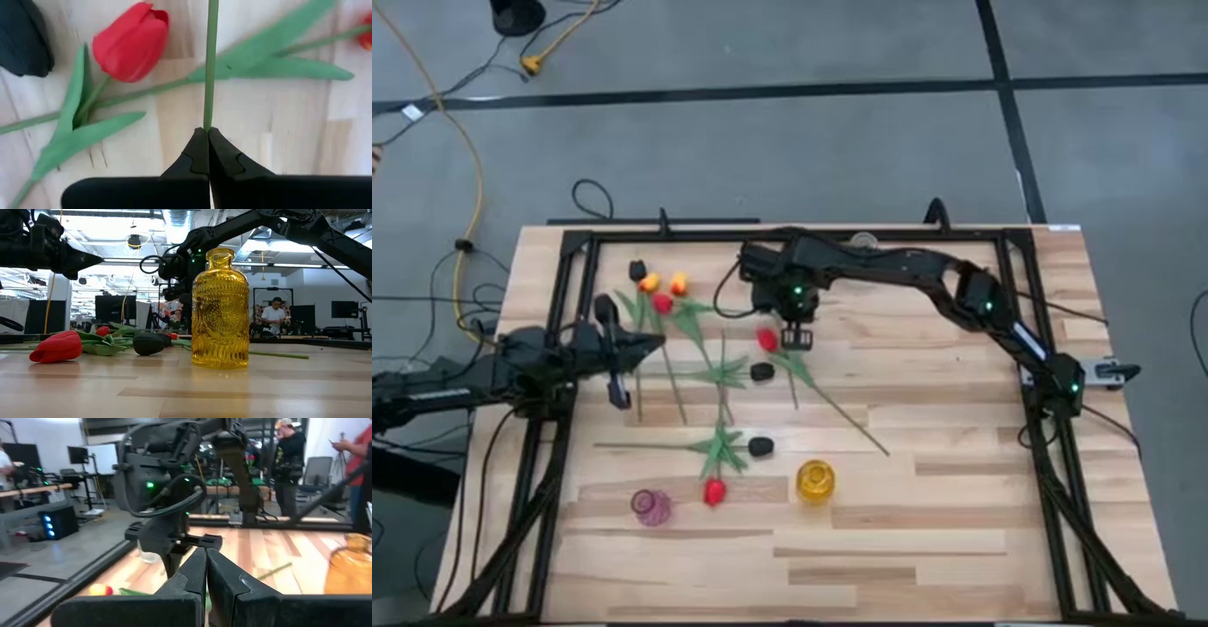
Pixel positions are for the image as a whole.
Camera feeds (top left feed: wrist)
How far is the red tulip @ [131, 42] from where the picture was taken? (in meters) The depth is 0.104 m.
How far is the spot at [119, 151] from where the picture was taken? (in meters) The depth is 0.146 m.
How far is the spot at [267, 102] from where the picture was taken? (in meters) The depth is 0.142 m.
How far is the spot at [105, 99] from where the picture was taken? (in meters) The depth is 0.133 m.
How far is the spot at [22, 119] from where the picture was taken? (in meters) The depth is 0.132 m.
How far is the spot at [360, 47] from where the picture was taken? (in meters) The depth is 0.135 m.
